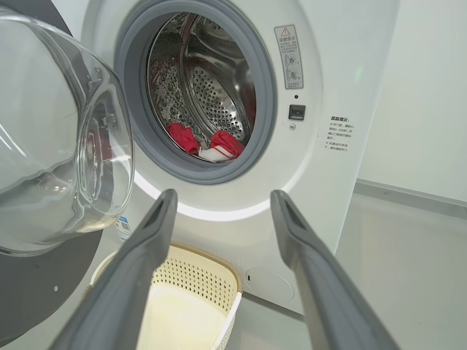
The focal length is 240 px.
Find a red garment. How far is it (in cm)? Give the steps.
Location: (180, 132)
Edges: (171, 123), (198, 151)
Span in pixels = √((198 − 171)² + (151 − 123)²) = 39 px
Actual span ≈ 9.3 cm
Distance from the camera = focal length × actual span ÷ span in pixels = 240 × 9.3 ÷ 39 = 57.2 cm
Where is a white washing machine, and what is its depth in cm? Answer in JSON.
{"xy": [299, 158], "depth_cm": 35.3}
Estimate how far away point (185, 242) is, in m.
0.55
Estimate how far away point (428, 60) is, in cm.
61.5
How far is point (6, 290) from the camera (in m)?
0.21
